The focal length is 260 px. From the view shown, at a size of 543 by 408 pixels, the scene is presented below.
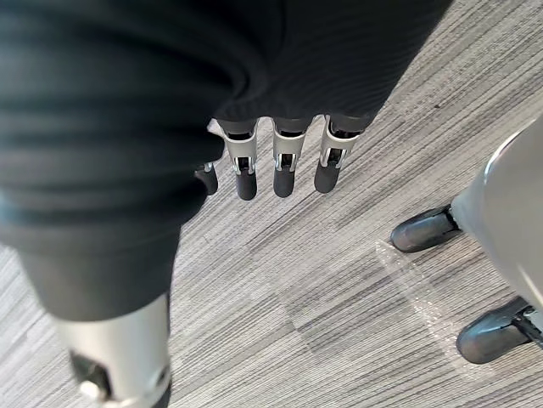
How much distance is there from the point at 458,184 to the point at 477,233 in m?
0.333

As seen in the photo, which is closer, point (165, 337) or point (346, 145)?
point (165, 337)

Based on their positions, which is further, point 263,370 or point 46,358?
point 46,358

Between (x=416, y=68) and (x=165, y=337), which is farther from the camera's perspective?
(x=416, y=68)

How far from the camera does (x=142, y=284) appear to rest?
0.186 ft

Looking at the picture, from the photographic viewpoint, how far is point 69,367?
0.974m

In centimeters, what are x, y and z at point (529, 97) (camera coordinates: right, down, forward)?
(46.8, -20.9, 44.9)

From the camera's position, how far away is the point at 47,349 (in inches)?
41.05

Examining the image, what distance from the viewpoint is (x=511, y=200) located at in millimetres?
170

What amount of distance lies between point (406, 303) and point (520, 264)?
404mm

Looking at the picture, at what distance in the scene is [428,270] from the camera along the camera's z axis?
519mm

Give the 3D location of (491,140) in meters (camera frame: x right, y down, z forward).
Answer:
(0.413, -0.136, 0.472)

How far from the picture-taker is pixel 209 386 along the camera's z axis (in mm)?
722

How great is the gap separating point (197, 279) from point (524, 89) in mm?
830

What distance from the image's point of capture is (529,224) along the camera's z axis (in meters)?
0.162

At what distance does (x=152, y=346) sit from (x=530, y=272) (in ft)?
0.761

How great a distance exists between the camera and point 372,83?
0.080 metres

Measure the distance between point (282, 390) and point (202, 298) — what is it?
1.018 ft

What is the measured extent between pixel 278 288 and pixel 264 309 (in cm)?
7.1

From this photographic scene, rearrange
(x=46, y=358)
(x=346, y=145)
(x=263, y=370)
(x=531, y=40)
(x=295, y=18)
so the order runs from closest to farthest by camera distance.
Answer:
(x=295, y=18) → (x=346, y=145) → (x=531, y=40) → (x=263, y=370) → (x=46, y=358)

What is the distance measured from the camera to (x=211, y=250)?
71.9 centimetres

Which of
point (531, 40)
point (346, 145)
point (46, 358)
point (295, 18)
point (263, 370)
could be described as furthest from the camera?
point (46, 358)

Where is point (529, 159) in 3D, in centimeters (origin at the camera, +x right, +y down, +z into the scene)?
(15.5, -3.3, 15.0)
